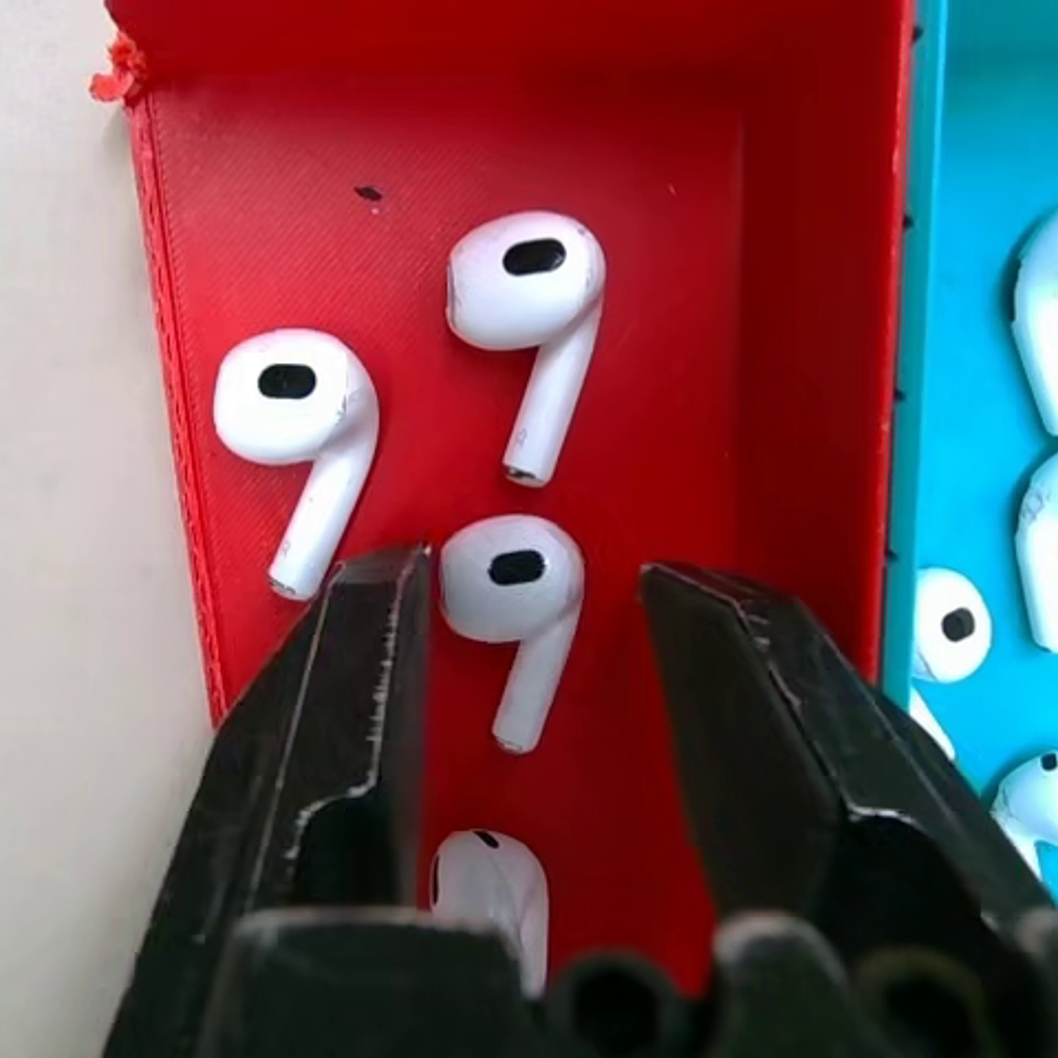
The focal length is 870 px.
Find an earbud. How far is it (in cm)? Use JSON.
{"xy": [294, 395], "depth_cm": 9.3}
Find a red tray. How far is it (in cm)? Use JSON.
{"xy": [724, 137], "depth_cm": 10.2}
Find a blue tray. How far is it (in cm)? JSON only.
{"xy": [1048, 100], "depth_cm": 10.9}
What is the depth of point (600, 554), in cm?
11.2
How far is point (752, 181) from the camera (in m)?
0.102
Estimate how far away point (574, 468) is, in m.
0.109
